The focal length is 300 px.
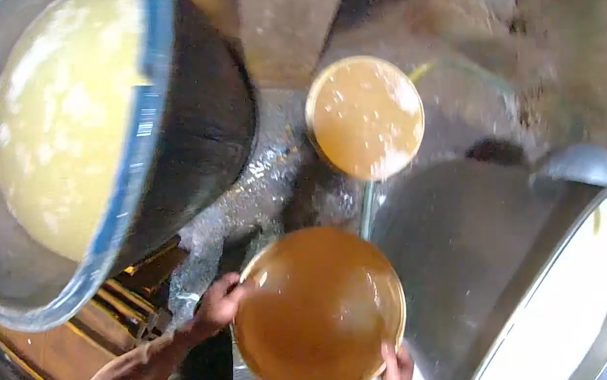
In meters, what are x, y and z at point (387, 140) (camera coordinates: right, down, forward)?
(0.214, -0.127, 0.741)

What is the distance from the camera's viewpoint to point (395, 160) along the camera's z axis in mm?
756

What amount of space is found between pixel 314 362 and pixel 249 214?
0.66m

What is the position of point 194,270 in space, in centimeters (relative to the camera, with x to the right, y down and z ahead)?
(-43.4, 32.0, 111.8)

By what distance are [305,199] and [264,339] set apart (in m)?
0.67

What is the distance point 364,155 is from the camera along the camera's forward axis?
0.75 meters

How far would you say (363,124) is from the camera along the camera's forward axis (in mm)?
732

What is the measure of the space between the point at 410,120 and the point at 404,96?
64 millimetres

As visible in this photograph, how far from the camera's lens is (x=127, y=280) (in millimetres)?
1073

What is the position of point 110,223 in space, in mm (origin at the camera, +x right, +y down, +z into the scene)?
(-163, 27, 218)

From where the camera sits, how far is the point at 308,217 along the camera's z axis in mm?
1142

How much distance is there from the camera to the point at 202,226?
1091 millimetres

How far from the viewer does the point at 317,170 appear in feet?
3.66

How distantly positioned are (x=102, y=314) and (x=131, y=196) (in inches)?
17.64

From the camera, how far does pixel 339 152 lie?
0.74 m

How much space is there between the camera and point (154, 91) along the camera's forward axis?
8.18 inches
